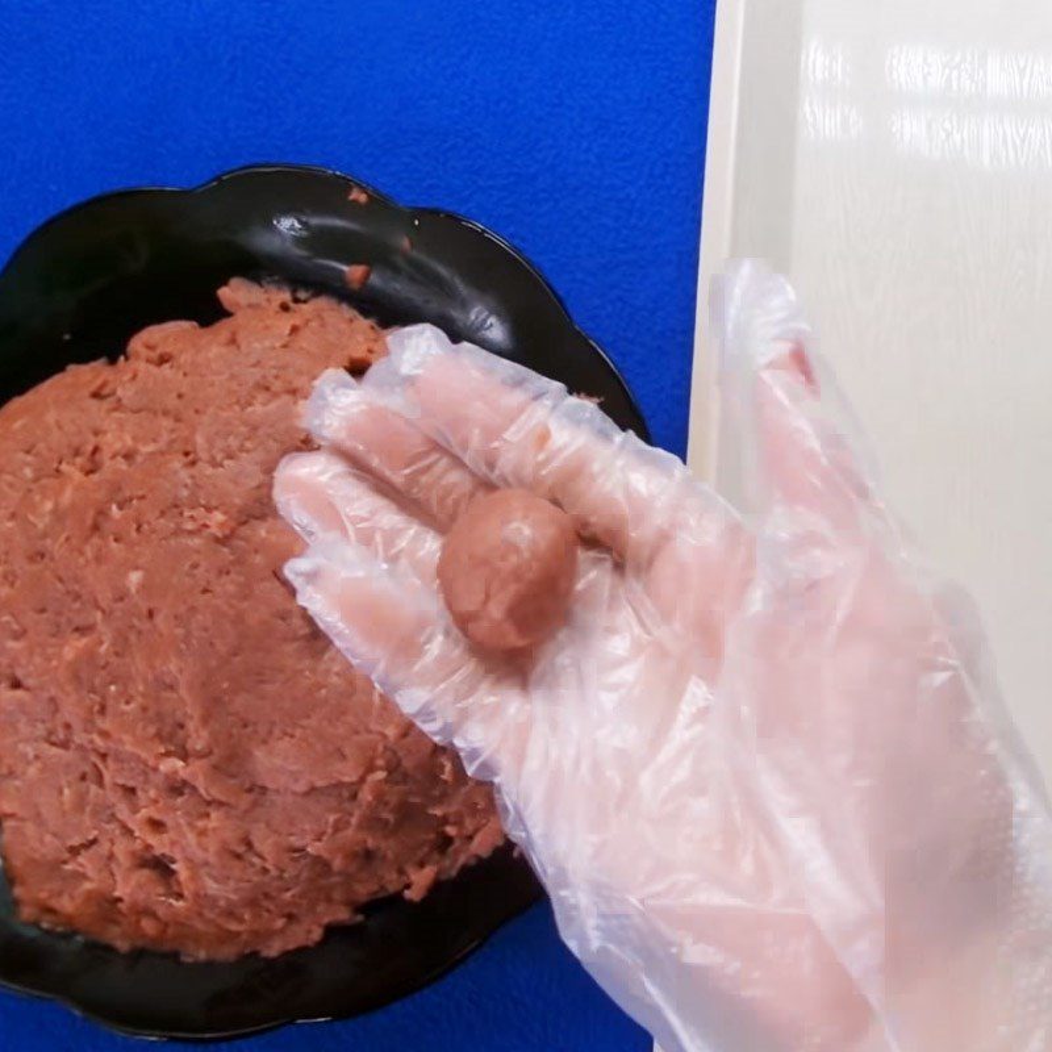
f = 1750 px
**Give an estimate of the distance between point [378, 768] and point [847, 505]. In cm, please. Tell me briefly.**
Taking depth into account, point [378, 768] and point [847, 505] are 12 cm apart.

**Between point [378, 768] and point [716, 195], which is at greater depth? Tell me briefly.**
Given point [378, 768] and point [716, 195], the farther one from the lens is point [716, 195].

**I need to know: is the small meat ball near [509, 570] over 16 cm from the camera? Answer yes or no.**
Yes.

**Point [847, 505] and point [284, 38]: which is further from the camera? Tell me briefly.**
When point [847, 505] and point [284, 38] are compared by camera distance, the farther is point [284, 38].

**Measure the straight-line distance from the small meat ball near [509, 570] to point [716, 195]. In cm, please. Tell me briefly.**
The real-world distance between the small meat ball near [509, 570] and point [716, 195] is approximately 16 cm.

